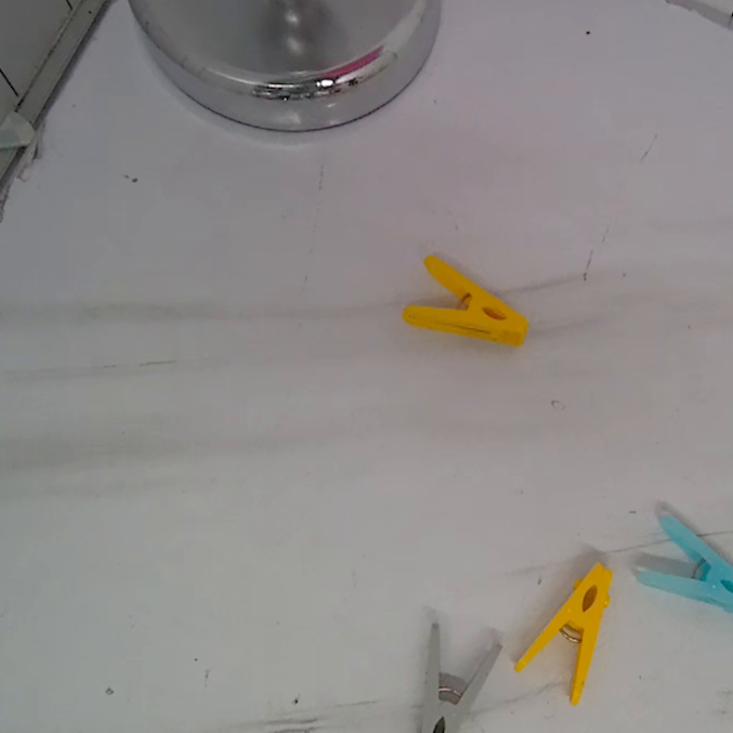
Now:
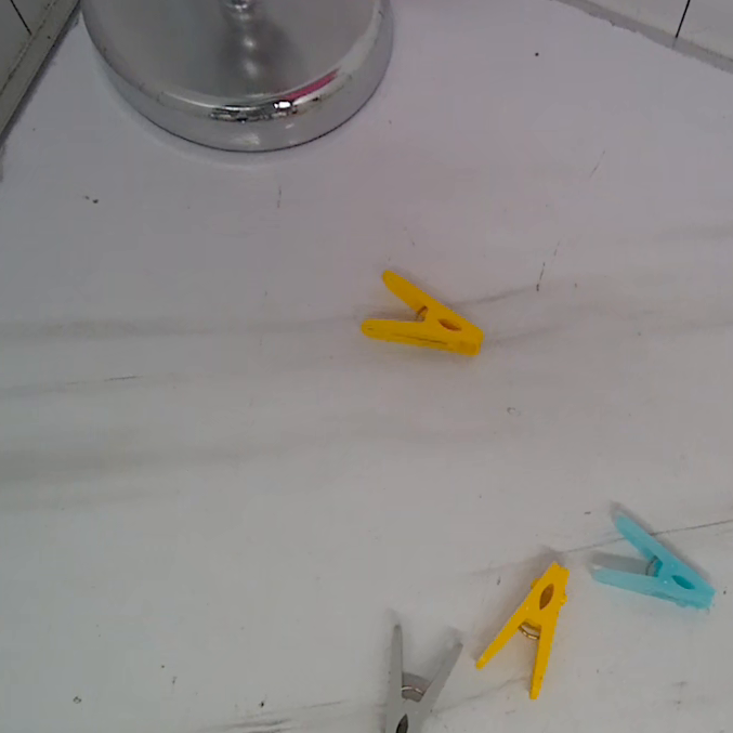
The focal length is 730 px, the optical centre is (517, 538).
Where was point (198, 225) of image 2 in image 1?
[238, 207]
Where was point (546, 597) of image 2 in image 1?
[589, 599]
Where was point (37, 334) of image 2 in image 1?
[74, 316]
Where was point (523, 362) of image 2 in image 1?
[568, 353]
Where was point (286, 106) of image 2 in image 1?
[329, 84]
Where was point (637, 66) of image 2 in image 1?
[691, 47]
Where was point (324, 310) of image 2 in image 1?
[364, 296]
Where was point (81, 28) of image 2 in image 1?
[123, 2]
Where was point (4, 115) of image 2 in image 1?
[45, 91]
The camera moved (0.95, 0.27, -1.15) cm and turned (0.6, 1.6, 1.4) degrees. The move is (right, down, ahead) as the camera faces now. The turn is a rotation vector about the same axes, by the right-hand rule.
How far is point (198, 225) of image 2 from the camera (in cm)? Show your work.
In image 1: (238, 207)
Lens distortion: small, but non-square pixels can throw off triangulation
Estimated depth: about 35.1 cm
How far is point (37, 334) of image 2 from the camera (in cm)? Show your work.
In image 1: (74, 316)
Lens distortion: small, but non-square pixels can throw off triangulation
Estimated depth: about 32.8 cm
